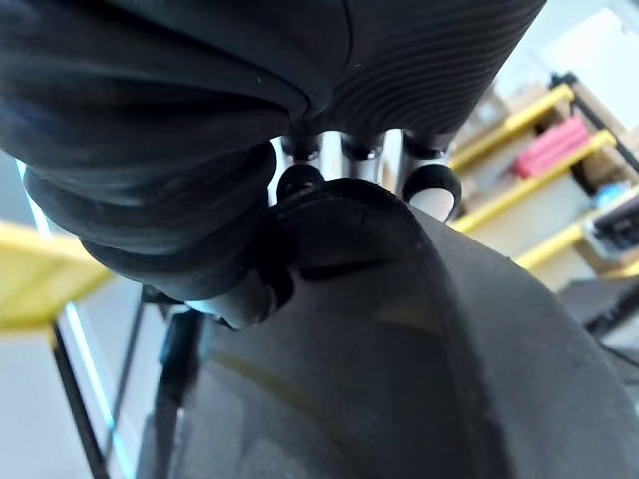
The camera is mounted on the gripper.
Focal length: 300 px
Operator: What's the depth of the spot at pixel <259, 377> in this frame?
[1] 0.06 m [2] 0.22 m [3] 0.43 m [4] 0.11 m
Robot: [4] 0.11 m
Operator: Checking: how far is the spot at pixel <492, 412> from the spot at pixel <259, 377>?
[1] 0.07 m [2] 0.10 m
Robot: [1] 0.07 m
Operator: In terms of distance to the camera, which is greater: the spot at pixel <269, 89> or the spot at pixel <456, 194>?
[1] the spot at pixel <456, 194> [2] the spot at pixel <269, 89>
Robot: [1] the spot at pixel <456, 194>
